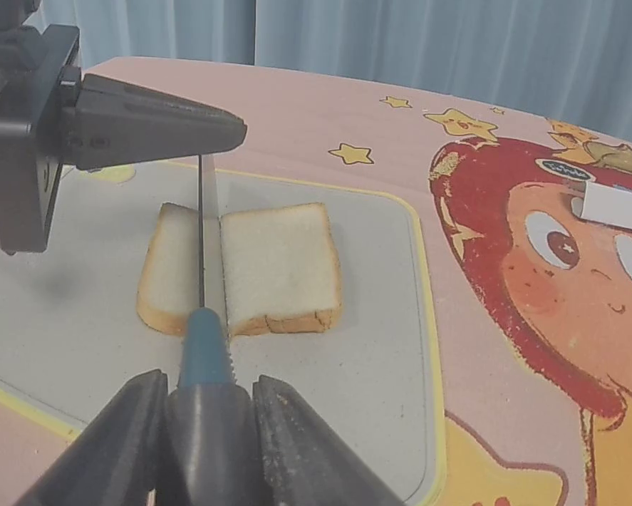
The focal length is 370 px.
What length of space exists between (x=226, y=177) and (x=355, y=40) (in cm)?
75.3

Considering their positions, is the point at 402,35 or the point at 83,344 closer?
the point at 83,344

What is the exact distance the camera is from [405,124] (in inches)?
14.37

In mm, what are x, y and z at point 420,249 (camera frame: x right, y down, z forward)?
(61, -1, 222)

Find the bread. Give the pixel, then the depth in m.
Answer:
(271, 267), 0.177 m

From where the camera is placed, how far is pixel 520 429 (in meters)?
0.148

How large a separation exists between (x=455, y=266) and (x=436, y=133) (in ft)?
0.626

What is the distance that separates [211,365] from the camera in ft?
0.275

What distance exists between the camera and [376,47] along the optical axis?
847 millimetres

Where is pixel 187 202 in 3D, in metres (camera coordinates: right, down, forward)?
(-0.079, -0.031, 0.219)

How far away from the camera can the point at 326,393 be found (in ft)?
0.483

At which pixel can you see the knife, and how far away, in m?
(203, 357), 0.085 m

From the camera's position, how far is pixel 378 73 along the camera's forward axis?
2.934 ft

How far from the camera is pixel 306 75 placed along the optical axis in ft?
1.485

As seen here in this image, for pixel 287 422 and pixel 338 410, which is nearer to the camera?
pixel 287 422

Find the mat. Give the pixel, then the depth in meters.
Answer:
(27, 323), 0.136 meters

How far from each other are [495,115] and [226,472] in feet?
1.557

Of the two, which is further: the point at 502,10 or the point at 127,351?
the point at 502,10

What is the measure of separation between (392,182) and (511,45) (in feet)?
2.386

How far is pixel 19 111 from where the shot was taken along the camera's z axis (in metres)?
0.073
